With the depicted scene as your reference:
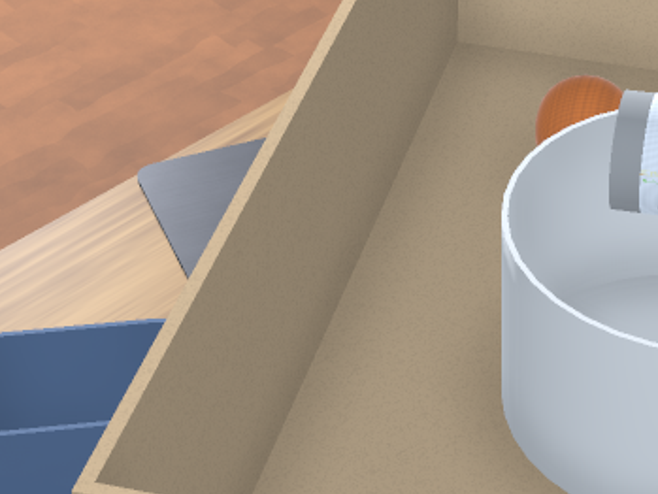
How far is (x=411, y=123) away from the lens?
1.244 metres

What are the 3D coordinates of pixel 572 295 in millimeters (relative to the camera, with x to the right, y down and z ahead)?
(132, 26, 1129)

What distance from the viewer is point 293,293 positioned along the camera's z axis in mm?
1038

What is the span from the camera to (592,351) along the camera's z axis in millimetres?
950

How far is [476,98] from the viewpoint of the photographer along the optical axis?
1287 mm

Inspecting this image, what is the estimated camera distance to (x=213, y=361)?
92.3 cm

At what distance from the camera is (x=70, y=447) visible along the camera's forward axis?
95.4 cm

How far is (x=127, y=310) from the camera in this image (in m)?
1.140

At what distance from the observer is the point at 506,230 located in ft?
3.266

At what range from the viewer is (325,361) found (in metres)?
1.099
